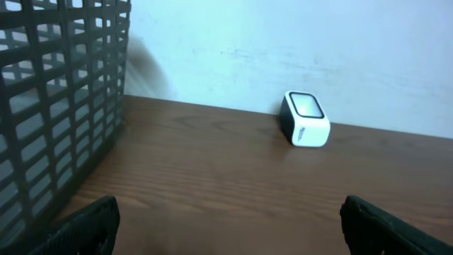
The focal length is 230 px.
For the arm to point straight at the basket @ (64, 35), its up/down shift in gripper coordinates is 0.06 m up.
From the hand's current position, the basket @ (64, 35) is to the left.
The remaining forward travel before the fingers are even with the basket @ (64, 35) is 0.14 m.
